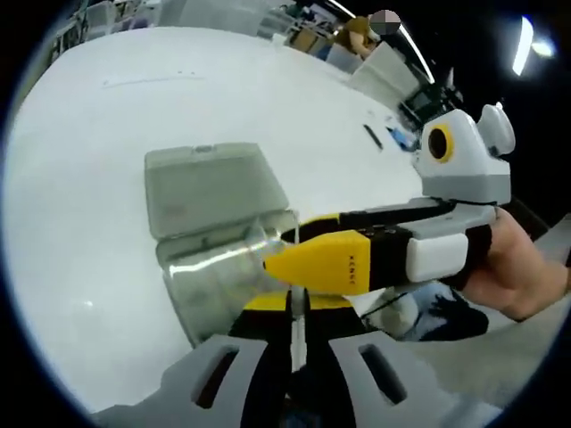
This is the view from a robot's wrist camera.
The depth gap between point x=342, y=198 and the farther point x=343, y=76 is 66.2 cm.
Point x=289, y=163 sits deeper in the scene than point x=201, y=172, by 10.7 cm.
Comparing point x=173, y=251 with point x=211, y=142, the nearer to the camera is point x=173, y=251.
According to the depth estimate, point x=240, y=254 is 22.2 cm from the camera.
